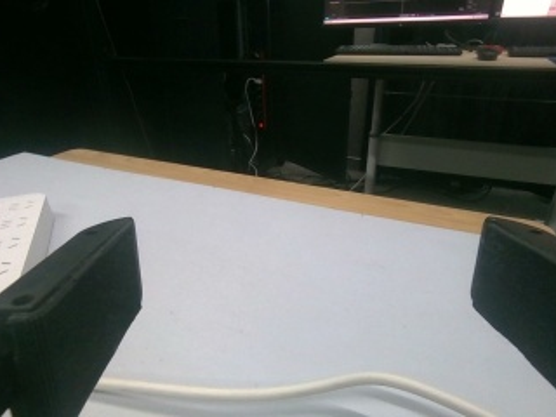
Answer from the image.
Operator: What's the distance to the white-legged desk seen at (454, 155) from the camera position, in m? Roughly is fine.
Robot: ~1.73 m
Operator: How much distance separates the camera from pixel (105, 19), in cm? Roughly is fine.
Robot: ~148 cm
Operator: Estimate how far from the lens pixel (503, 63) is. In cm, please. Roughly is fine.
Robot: ~112 cm
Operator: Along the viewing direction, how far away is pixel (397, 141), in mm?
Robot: ~1804 mm
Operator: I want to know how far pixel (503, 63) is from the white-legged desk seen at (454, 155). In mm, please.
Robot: ~655 mm
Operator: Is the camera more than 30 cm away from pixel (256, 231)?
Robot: yes
